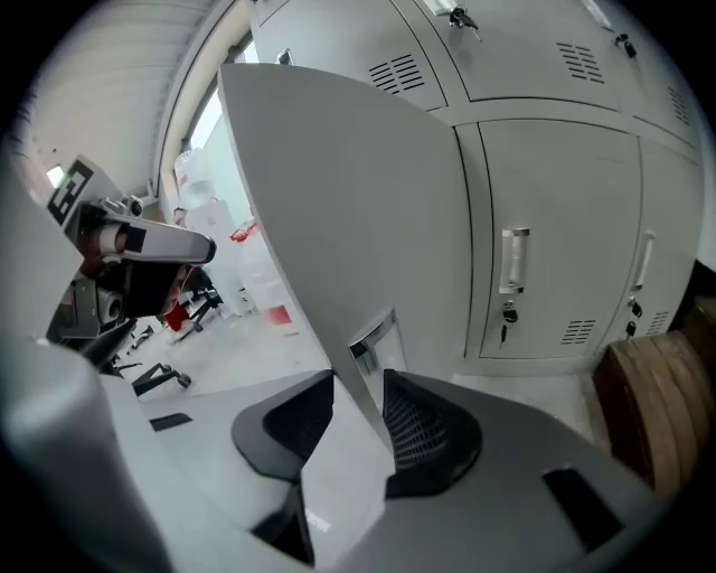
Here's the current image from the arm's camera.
nearer to lens (point (209, 346) / point (241, 316)) ... Point (209, 346)
point (256, 269) vs point (209, 335) closest ... Point (256, 269)
point (318, 391) compared to point (350, 433), nearer ... Point (318, 391)
camera-to-point (337, 405) distance ... 37.4 cm
